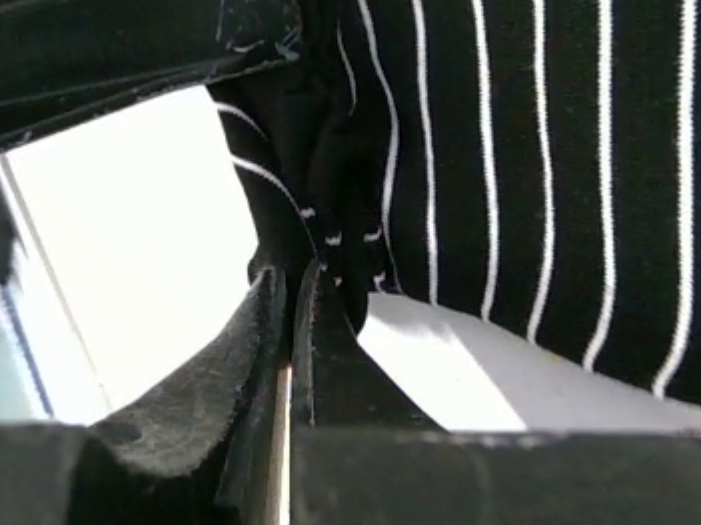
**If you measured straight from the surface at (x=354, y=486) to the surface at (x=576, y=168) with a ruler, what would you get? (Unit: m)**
about 0.091 meters

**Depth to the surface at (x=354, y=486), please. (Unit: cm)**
about 3.3 centimeters

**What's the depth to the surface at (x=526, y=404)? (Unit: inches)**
about 5.6 inches

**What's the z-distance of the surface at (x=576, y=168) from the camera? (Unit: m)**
about 0.115 meters

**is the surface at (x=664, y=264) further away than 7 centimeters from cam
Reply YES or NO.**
YES

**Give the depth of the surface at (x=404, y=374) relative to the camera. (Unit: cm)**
about 16.8 centimeters

